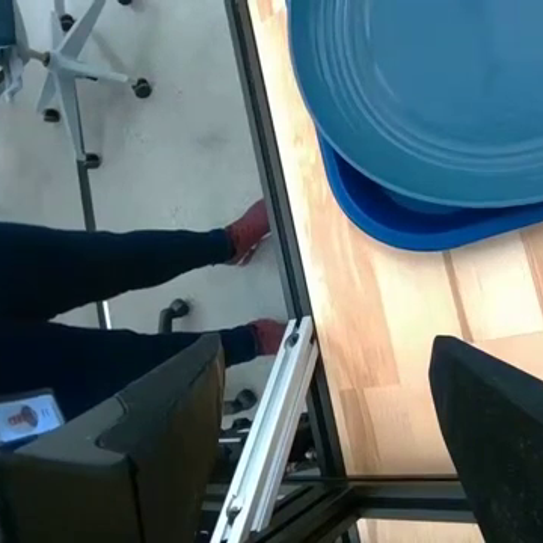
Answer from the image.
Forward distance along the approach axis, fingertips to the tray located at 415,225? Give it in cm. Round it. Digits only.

19

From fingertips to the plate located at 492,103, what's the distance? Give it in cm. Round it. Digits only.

22

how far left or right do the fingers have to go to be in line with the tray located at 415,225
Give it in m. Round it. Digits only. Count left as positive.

-0.06

